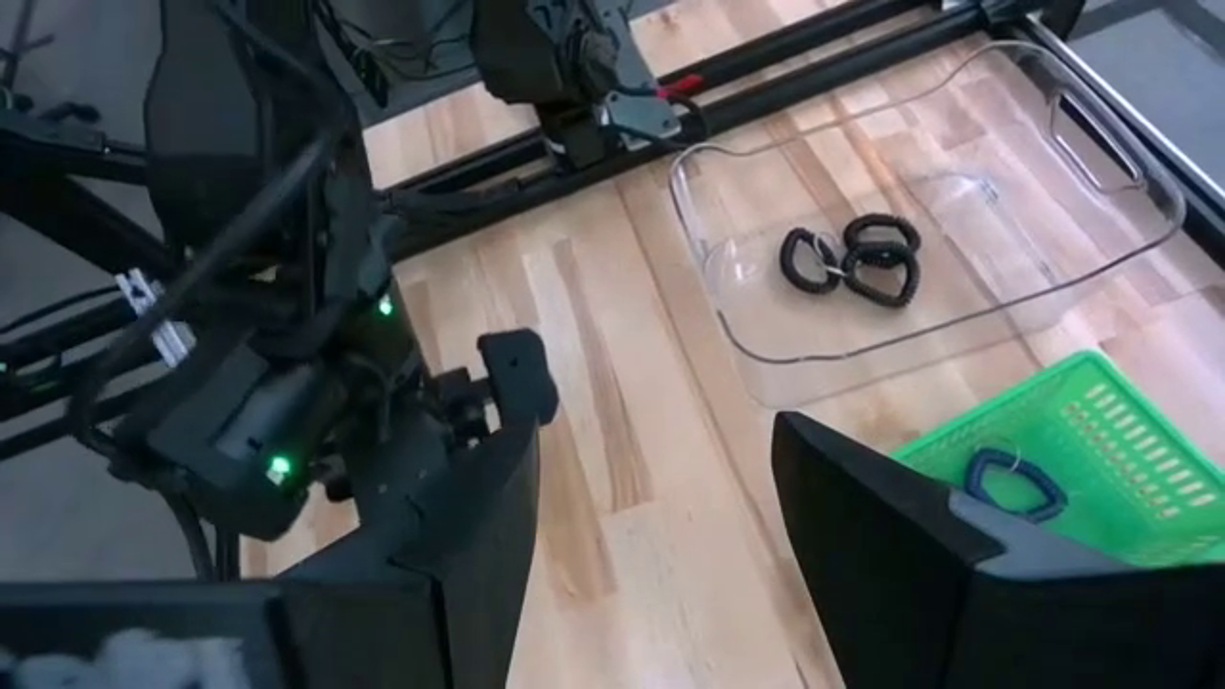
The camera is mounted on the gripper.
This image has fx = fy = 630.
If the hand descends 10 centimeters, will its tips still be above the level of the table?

yes

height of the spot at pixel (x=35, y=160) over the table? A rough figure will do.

21 centimeters

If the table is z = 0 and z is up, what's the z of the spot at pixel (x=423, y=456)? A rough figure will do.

14 centimeters

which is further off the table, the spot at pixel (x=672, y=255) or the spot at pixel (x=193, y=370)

the spot at pixel (x=193, y=370)

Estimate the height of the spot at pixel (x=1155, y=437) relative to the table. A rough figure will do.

5 centimeters

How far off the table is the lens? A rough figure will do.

43 centimeters

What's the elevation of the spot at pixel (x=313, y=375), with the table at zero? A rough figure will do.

22 centimeters

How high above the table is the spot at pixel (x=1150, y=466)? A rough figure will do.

3 centimeters

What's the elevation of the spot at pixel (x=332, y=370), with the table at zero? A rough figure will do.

21 centimeters

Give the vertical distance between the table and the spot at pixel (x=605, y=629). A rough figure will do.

0 centimeters

